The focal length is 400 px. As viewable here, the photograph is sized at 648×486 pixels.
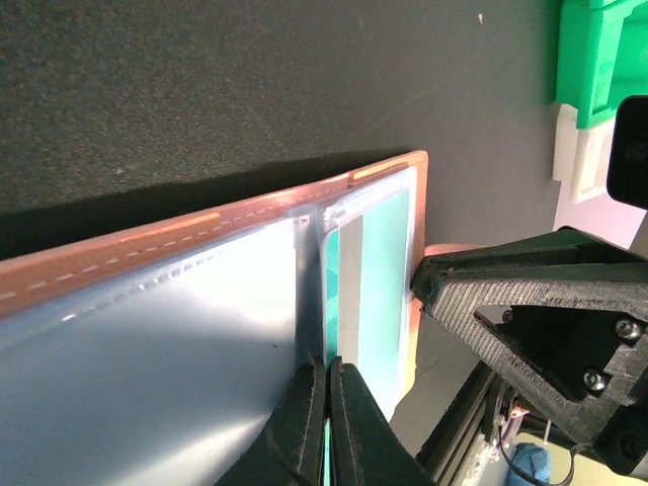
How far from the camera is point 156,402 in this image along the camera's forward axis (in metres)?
0.074

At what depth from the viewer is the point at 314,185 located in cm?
9.7

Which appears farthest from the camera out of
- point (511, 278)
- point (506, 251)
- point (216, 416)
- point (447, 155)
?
point (447, 155)

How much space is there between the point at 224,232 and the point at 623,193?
0.540ft

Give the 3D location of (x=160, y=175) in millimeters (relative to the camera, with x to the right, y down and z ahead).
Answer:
(-27, -12, 65)

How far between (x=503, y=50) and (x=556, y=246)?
122mm

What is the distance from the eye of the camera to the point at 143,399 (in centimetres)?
7.2

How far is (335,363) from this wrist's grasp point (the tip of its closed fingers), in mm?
10

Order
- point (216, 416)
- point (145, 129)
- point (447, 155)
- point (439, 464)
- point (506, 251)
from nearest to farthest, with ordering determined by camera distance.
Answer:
point (145, 129) < point (216, 416) < point (506, 251) < point (447, 155) < point (439, 464)

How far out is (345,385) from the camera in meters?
0.077

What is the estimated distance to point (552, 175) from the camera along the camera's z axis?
47.8 centimetres

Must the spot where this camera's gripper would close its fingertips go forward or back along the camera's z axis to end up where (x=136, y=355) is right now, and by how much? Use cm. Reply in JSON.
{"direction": "back", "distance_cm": 2.7}

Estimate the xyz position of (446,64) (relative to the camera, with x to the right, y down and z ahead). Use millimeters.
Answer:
(47, -70, 153)

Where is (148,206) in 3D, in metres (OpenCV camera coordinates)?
(-0.029, -0.007, 0.065)

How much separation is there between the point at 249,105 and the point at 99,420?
6.2cm

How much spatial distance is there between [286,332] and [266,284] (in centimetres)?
1.7

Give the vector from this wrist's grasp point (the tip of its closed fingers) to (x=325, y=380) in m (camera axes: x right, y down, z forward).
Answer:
(0.000, -0.004, -0.011)

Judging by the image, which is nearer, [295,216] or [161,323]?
[161,323]

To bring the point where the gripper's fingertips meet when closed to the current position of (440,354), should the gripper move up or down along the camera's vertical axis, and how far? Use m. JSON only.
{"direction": "down", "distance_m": 0.028}

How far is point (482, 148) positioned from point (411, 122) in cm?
9.4

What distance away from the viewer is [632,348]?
0.420ft

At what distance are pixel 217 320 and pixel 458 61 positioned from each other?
14.5cm

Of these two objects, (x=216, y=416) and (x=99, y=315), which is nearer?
(x=99, y=315)

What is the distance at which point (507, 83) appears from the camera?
23.4 centimetres

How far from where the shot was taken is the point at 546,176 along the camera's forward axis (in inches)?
17.33

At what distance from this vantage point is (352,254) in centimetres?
11.5
